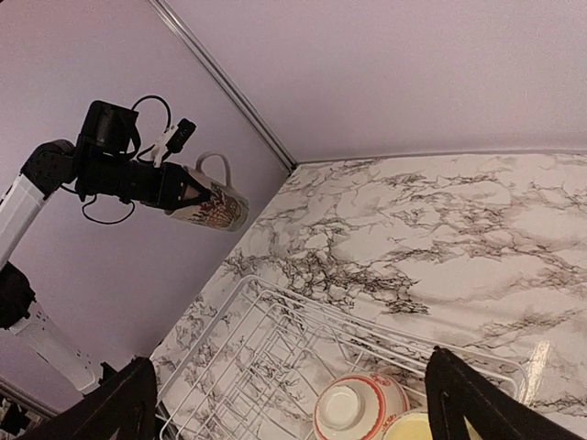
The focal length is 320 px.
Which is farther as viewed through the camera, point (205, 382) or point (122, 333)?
point (122, 333)

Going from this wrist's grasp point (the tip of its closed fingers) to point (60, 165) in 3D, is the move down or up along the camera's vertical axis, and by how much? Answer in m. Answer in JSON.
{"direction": "up", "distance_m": 0.119}

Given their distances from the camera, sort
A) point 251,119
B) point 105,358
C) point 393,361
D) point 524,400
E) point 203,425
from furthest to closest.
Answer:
point 251,119
point 105,358
point 203,425
point 393,361
point 524,400

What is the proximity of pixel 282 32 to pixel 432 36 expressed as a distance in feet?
1.035

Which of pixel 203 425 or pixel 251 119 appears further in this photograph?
pixel 251 119

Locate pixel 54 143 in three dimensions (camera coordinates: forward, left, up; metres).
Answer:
(0.336, 0.309, 0.099)

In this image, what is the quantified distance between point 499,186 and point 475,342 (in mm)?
260

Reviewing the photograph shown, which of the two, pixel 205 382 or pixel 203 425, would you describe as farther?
pixel 205 382

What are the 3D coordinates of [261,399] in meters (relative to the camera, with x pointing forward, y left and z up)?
(0.429, 0.037, -0.277)

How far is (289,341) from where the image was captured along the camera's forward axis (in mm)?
484

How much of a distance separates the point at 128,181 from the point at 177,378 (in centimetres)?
42.1

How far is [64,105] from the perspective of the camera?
59.0cm

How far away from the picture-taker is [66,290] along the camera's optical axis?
2.033 ft

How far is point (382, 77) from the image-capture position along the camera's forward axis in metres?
0.540

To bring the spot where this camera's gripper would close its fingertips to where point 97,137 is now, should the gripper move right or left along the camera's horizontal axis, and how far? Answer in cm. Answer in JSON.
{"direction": "left", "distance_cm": 25.0}

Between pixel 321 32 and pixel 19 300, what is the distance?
0.713m

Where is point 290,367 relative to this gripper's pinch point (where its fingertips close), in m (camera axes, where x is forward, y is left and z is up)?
(0.352, -0.005, -0.175)

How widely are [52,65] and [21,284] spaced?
0.518 metres

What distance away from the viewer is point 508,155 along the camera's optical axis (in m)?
0.450

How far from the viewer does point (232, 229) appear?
58.3 cm

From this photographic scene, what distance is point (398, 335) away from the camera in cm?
37.8

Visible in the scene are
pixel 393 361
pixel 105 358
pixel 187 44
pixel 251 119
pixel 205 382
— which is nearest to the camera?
pixel 393 361

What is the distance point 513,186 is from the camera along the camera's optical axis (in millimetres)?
407

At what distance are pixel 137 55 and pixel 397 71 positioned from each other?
63.4 centimetres

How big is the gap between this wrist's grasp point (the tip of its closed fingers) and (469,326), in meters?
0.327

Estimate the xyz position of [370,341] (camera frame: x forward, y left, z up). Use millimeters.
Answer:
(398, -114, -168)

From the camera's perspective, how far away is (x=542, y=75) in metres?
0.330
